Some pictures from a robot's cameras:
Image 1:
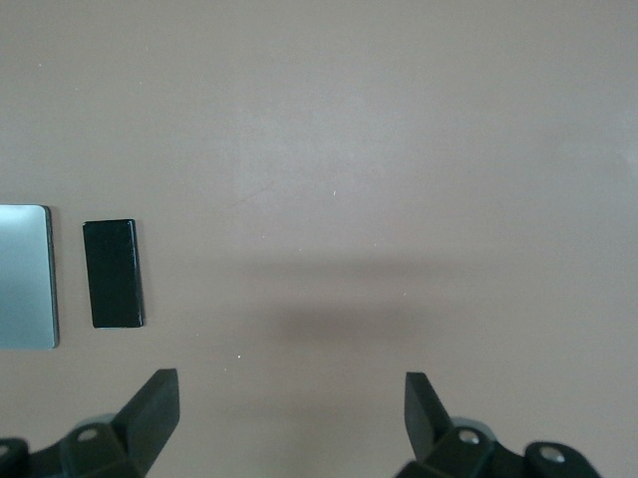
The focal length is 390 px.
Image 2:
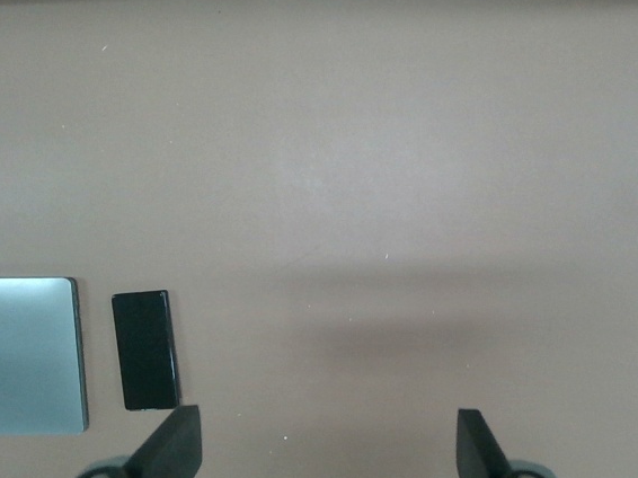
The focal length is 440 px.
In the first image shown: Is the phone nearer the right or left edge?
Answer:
Left.
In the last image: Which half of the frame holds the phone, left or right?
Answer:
Left.
